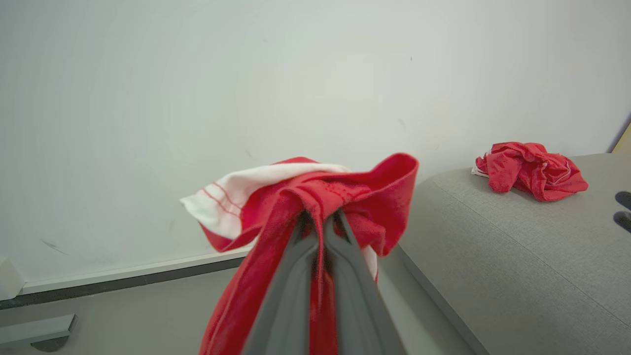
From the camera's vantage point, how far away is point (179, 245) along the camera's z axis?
25.78 inches

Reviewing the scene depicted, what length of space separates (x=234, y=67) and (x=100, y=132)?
29.8 cm

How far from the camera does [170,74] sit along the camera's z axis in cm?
45.8

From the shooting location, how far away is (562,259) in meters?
0.395

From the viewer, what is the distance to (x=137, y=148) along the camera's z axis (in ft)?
1.650

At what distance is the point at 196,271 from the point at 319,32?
717 millimetres

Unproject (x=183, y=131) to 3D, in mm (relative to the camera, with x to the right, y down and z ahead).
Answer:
(-286, -122, 517)

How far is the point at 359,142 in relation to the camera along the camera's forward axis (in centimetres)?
67.9

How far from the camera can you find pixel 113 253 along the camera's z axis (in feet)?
1.973

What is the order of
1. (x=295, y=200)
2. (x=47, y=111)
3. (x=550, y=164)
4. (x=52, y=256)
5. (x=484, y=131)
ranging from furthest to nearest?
(x=484, y=131), (x=52, y=256), (x=550, y=164), (x=47, y=111), (x=295, y=200)

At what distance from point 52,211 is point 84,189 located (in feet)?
0.300

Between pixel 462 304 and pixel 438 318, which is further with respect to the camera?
pixel 438 318

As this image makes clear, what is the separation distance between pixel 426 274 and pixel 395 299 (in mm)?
131

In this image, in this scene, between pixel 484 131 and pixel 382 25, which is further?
pixel 484 131

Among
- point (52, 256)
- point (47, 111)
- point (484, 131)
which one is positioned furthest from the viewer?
point (484, 131)

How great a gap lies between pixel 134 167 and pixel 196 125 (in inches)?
6.54

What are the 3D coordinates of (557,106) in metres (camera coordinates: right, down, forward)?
(0.943, -0.319, 0.888)

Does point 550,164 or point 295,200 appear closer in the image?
point 295,200

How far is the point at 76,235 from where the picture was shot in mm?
548

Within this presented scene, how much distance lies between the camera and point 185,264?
67.8 centimetres

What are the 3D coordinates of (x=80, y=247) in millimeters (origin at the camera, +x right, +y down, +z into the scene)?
(-574, 146, 564)

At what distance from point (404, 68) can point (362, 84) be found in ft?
0.401

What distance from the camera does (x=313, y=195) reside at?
3.72 inches
